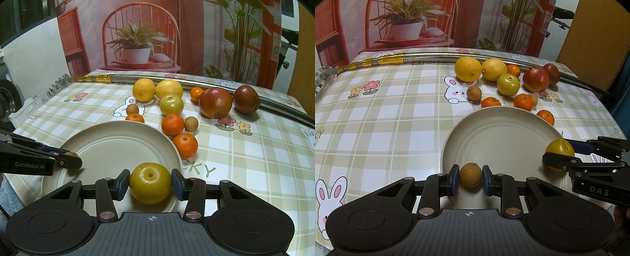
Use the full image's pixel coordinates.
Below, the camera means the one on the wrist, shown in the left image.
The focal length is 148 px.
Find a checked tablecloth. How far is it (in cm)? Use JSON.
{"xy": [246, 167], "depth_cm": 18.8}
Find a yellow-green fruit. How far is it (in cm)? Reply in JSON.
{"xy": [150, 183], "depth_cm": 11.8}
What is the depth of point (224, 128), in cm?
25.7
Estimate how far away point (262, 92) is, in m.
0.374
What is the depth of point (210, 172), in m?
0.194
